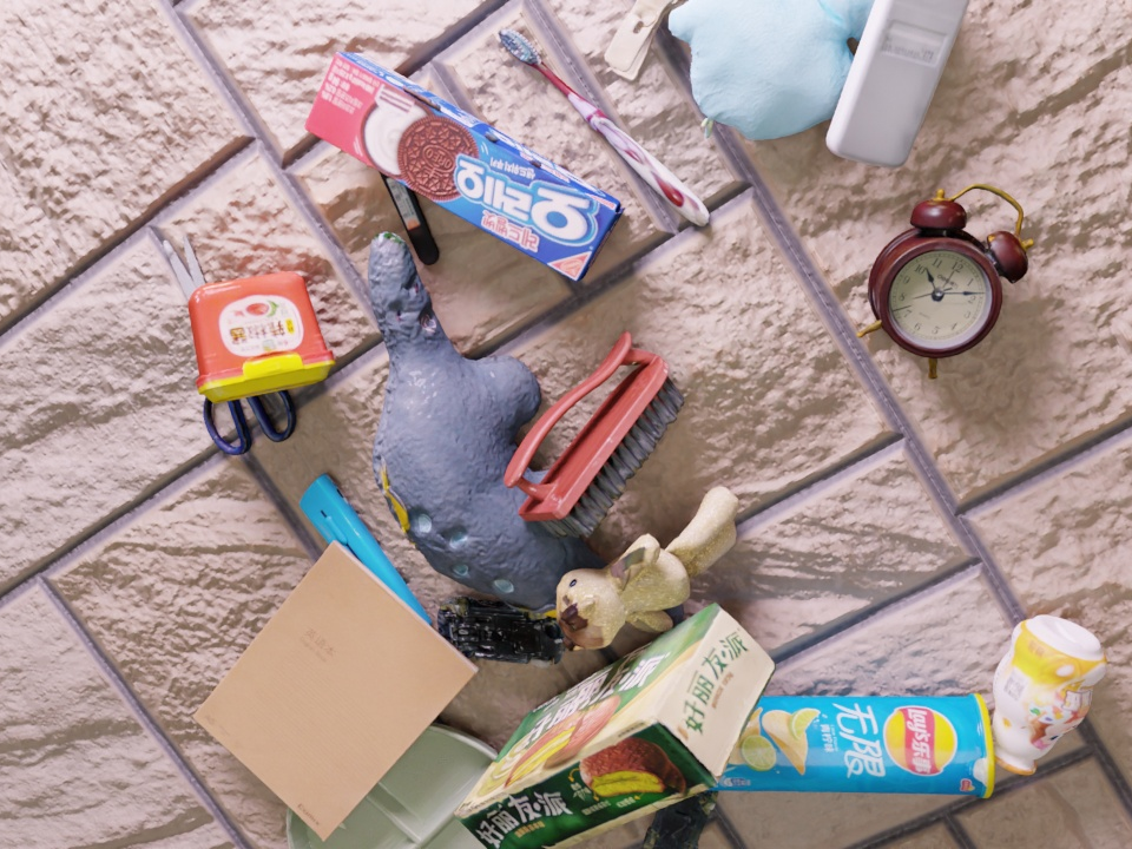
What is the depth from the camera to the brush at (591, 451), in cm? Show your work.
Edges: (656, 354), (530, 521)
True span across the line of sight ≈ 14.1 cm
Span in the image = √((656 − 530)² + (521 − 354)²) = 209 px
Focal length ≈ 1080 px
Depth = focal length × true span / span in the image = 1080 × 14.1 / 209 = 72.9 cm
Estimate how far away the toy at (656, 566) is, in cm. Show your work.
Edges: (562, 632), (736, 530)
True span across the line of sight ≈ 13.9 cm
Span in the image = √((736 − 562)² + (632 − 530)²) = 202 px
Depth = focal length × true span / span in the image = 1080 × 13.9 / 202 = 74.3 cm
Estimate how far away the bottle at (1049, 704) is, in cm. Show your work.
Edges: (1072, 621), (1007, 770)
True span across the line of sight ≈ 11.3 cm
Span in the image = √((1072 − 1007)² + (770 − 621)²) = 163 px
Depth = focal length × true span / span in the image = 1080 × 11.3 / 163 = 74.9 cm
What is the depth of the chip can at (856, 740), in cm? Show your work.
Edges: (732, 749), (995, 755)
True span across the line of sight ≈ 19.0 cm
Span in the image = √((995 − 732)² + (755 − 749)²) = 263 px
Depth = focal length × true span / span in the image = 1080 × 19.0 / 263 = 78.0 cm
